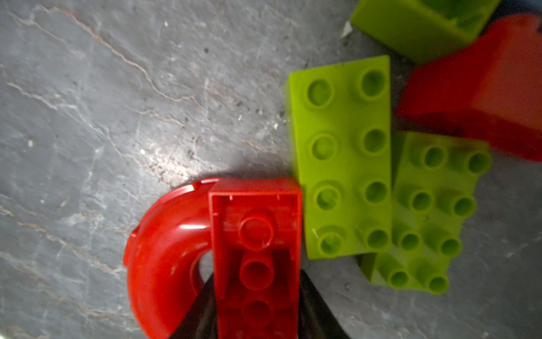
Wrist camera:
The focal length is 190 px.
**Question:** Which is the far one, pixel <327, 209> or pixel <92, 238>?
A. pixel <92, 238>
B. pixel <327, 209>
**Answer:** A

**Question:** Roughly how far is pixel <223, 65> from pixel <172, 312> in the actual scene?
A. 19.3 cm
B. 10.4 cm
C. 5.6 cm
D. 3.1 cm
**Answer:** B

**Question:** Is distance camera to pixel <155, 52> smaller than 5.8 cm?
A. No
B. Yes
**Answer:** A

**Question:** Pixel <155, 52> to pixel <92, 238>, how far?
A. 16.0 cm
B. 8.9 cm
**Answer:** B

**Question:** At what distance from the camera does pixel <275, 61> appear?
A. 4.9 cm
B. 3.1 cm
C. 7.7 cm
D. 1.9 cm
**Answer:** C

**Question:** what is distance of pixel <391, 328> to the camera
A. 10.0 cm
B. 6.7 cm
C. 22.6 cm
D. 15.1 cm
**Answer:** A

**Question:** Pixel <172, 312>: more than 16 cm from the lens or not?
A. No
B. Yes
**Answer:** A

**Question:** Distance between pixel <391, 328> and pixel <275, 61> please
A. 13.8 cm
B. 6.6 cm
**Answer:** A

